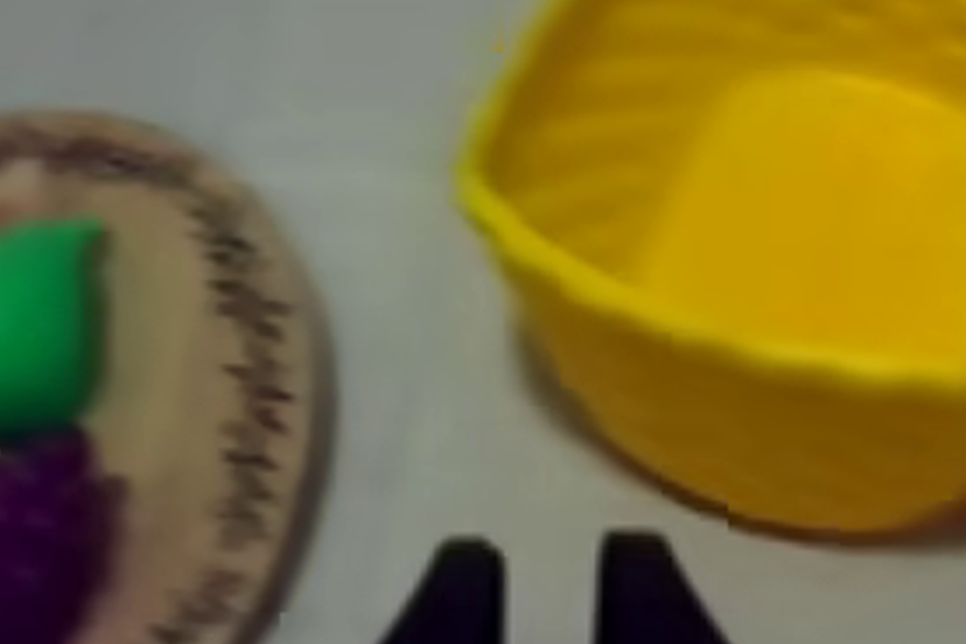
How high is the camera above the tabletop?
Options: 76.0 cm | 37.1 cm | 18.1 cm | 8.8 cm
37.1 cm

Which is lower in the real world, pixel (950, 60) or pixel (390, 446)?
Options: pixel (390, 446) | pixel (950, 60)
pixel (390, 446)

